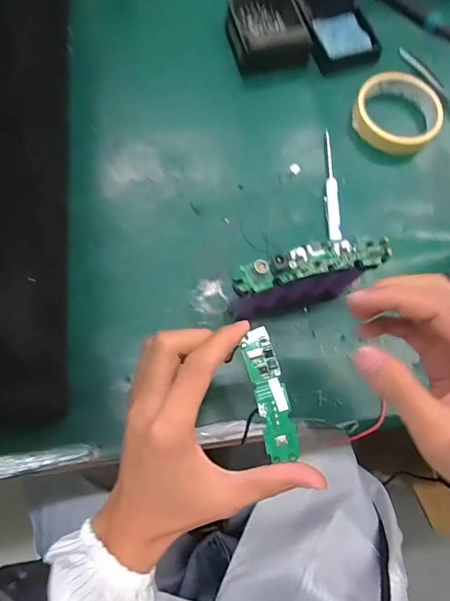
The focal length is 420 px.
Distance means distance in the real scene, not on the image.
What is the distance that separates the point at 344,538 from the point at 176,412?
298 mm

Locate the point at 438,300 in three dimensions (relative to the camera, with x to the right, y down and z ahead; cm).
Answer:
(11.4, 0.0, 22.9)

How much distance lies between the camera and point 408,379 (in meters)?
0.224

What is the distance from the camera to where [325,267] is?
313 mm

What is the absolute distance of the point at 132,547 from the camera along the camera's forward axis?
252mm

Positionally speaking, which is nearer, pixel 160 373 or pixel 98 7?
pixel 160 373

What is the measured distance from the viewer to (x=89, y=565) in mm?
247

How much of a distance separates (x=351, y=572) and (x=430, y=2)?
0.657 m

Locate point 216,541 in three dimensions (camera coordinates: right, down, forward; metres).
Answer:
(-0.010, 0.276, 0.477)

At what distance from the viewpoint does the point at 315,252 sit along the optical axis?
1.027 ft

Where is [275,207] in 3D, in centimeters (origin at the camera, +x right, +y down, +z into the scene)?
(4.9, -9.1, 41.5)

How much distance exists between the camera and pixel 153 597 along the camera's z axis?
0.858 ft

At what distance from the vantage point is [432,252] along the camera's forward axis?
0.412 m

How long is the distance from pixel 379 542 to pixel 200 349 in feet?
1.146

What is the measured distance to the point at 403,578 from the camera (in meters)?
0.454

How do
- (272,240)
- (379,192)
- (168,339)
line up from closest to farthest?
1. (168,339)
2. (272,240)
3. (379,192)

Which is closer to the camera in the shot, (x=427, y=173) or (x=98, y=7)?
(x=427, y=173)

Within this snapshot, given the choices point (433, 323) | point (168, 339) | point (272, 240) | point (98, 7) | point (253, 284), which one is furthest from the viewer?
point (98, 7)

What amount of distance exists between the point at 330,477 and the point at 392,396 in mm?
245

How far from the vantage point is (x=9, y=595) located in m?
0.217

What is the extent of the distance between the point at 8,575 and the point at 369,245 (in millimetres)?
314

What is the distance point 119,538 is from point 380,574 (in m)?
0.308
